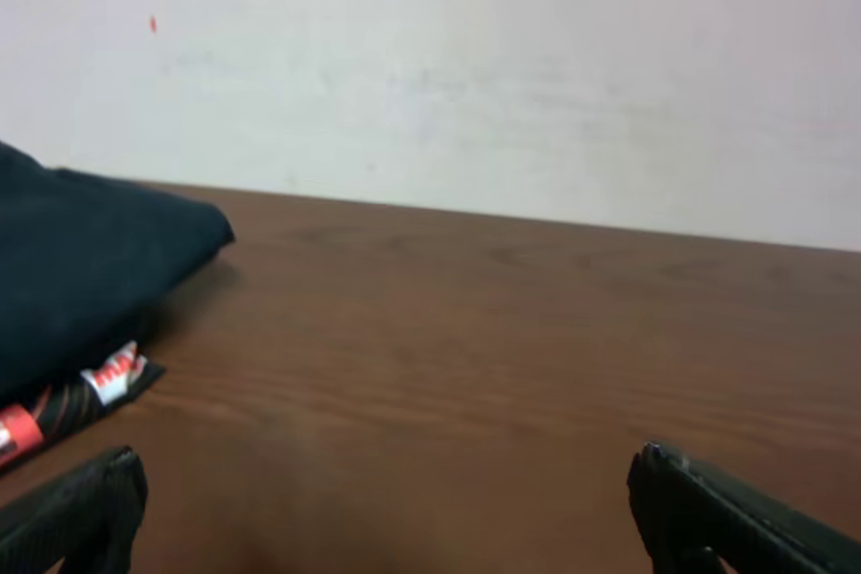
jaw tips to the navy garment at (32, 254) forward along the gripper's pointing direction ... 7.4 inches.
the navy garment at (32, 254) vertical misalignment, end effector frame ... 1.4 inches down.
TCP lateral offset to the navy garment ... 7.7 inches left.
